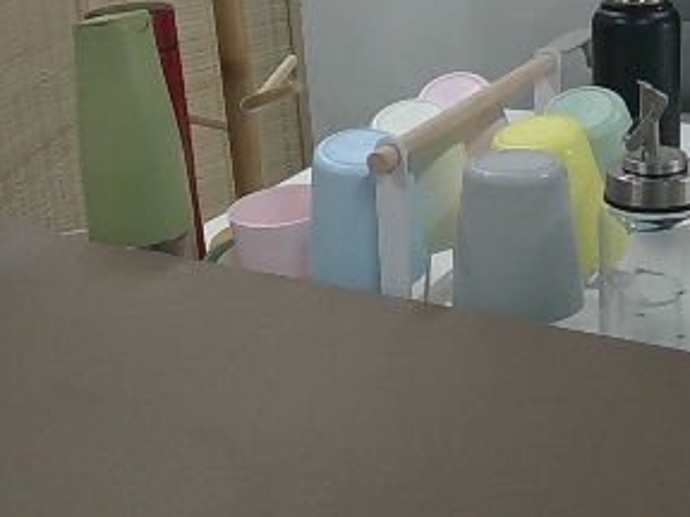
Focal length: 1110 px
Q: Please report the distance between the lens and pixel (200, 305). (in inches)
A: about 24 inches
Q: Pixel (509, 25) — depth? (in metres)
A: about 2.52 metres
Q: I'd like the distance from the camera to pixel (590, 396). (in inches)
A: about 19 inches
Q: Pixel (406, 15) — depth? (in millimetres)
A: about 2652 millimetres
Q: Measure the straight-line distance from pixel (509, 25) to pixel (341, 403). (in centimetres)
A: about 215 centimetres
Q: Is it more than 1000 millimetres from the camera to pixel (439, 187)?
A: no
